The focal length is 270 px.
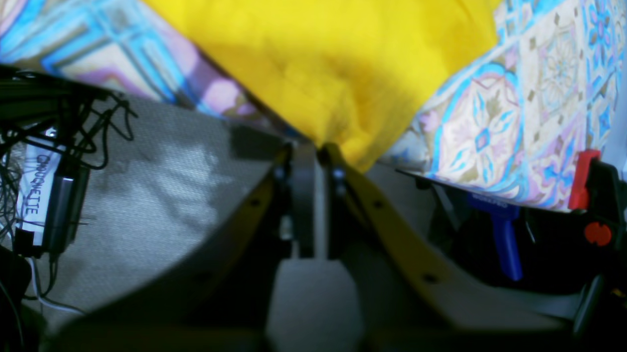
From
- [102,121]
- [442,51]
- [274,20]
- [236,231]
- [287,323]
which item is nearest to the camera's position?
[236,231]

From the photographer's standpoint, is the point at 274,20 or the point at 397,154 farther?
the point at 397,154

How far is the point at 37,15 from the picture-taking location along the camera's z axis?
0.252ft

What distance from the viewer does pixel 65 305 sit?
75.9 cm

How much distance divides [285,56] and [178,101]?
1.57 inches

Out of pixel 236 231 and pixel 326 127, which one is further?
pixel 326 127

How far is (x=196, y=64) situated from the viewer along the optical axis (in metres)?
0.089

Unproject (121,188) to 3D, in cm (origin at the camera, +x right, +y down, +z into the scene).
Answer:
(-53.5, 3.5, 75.9)

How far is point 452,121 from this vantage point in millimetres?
153

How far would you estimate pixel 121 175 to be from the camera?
75.2 centimetres

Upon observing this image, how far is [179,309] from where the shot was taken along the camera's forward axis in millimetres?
48

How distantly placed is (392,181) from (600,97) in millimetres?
947

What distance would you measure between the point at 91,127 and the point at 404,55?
0.823 metres

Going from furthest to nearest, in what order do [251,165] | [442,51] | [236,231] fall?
[251,165], [442,51], [236,231]

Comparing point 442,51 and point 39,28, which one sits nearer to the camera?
point 39,28

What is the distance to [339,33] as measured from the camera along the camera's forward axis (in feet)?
0.341

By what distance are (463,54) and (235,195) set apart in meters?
0.846

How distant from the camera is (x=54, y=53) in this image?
3.23 inches

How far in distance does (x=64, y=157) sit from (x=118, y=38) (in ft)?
2.451

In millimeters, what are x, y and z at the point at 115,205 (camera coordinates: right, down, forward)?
(-554, 82, 761)

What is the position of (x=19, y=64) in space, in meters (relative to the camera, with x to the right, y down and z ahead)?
(-0.091, -0.035, 0.084)

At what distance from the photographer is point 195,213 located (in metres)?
0.859
